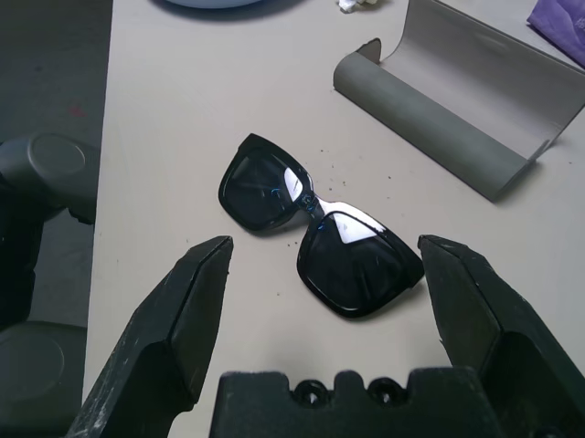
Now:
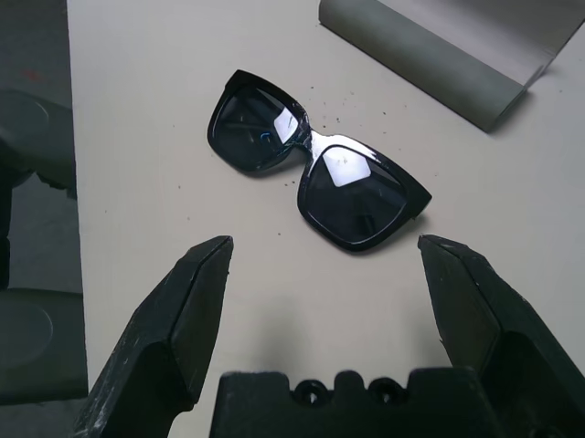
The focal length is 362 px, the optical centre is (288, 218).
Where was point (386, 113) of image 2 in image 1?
[391, 178]
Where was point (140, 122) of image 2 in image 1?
[158, 178]
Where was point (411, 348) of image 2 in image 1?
hidden
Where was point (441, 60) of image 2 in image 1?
[447, 131]
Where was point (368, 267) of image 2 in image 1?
[363, 334]
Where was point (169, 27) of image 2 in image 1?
[195, 90]
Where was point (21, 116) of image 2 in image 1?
[60, 157]
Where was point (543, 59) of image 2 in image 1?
[550, 132]
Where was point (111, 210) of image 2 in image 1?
[123, 261]
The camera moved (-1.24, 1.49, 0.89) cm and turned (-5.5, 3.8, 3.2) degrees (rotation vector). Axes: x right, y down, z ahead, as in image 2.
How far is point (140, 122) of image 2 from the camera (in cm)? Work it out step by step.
Same point in image 1: (158, 178)
Lens distortion: small
Corrected for the turn = (158, 178) rotated by (5.5, -3.8, -3.2) degrees = (125, 149)
Shift in y = 149 - 122 = 27 px
Pixels from centre = 149 - 218 = -69 px
Depth = (focal length · move down - pixels from centre · move ahead) / shift = (362 · 1.49 - (-69) · 0.89) / 27 = (539.38 - (-61.41)) / 27 = 600.79 / 27 = 22.3 cm
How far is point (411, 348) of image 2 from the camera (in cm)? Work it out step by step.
Same point in image 1: hidden, so can't triangulate
Depth by eye ≈ 16.9 cm
